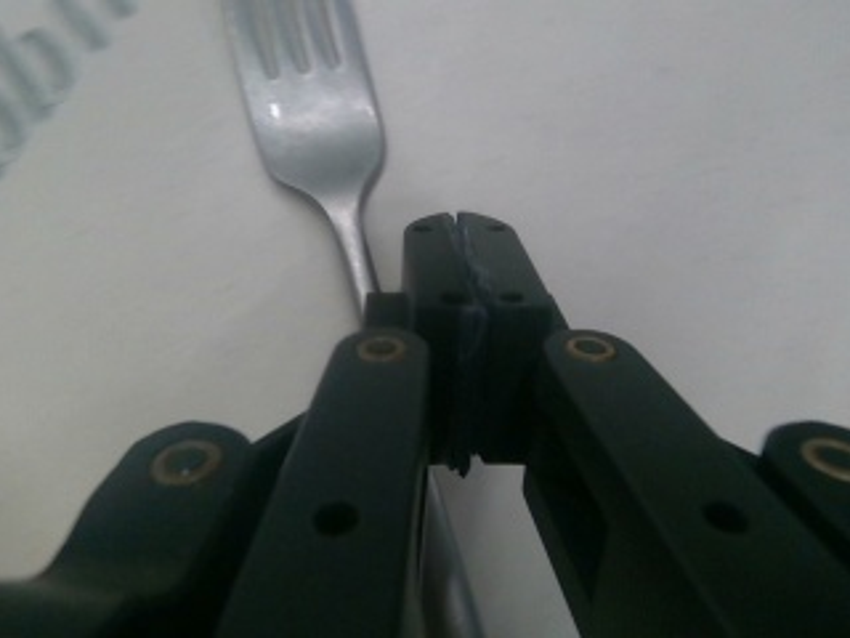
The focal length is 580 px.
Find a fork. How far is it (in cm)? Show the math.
Position in the image: (298, 51)
Endpoints: (265, 162), (381, 135)
Apparent span = √((381 - 265)² + (162 - 135)²) = 119 px
Actual span ≈ 2.1 cm
Depth = focal length · actual span / apparent span = 580 · 2.1 / 119 = 10.2 cm
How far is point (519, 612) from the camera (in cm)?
10.7
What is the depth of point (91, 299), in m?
0.10
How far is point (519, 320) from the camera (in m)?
0.08
